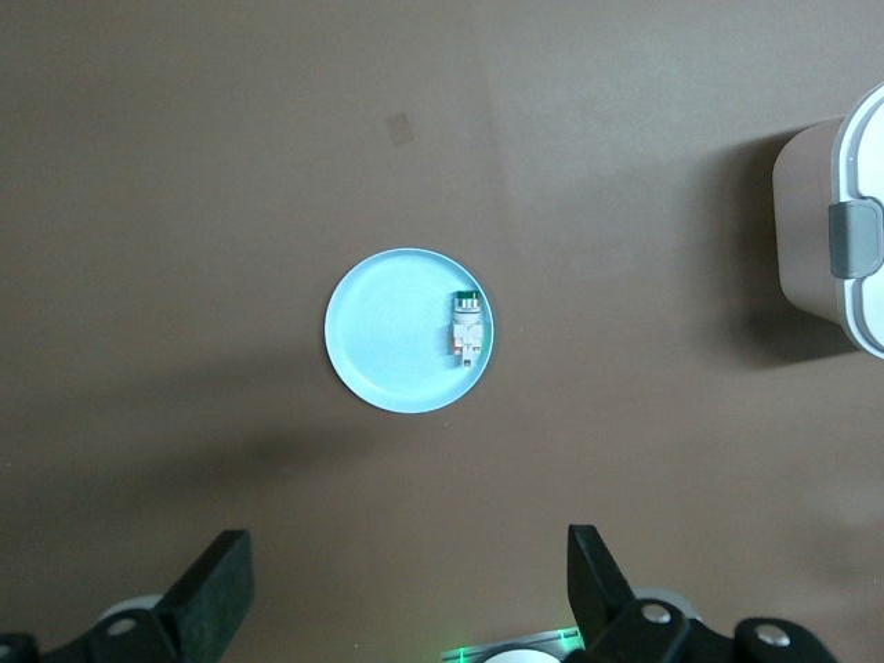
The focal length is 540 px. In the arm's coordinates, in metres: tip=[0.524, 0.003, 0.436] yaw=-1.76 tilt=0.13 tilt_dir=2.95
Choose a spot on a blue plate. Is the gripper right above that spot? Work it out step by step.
Blue plate: at (387, 347)
Spot straight below the gripper: (437, 305)
Error right in the picture ~ -0.057 m
Error up in the picture ~ -0.047 m
Picture right, in the arm's axes = (cos(yaw), sin(yaw)) = (cos(-1.76), sin(-1.76)) = (-0.188, -0.982)
Picture up, in the arm's axes = (-sin(yaw), cos(yaw)) = (0.982, -0.188)
Move = error right * picture right + error up * picture up = -0.057 * (-0.188, -0.982) + (-0.047) * (0.982, -0.188) = (-0.035, 0.065) m
Goal = tip + move = (0.524, 0.003) + (-0.035, 0.065) = (0.489, 0.068) m
Length of the move = sqrt((-0.035)**2 + 0.065**2) = 0.074 m
Lined up (within 0.02 m)? 0.074 >= 0.02, so no
